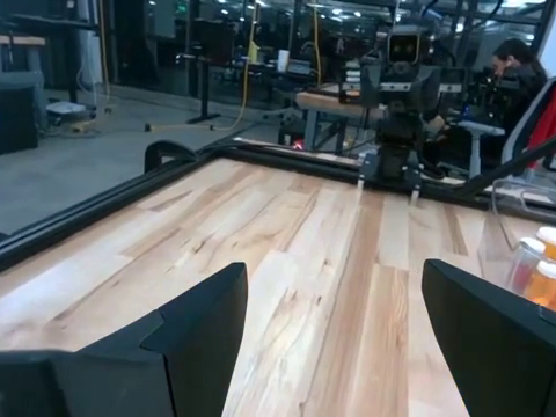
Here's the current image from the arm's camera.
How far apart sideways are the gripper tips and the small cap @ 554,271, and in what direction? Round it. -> 26 cm to the right
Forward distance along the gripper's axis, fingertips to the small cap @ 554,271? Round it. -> 26 cm
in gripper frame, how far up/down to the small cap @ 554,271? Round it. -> 14 cm down
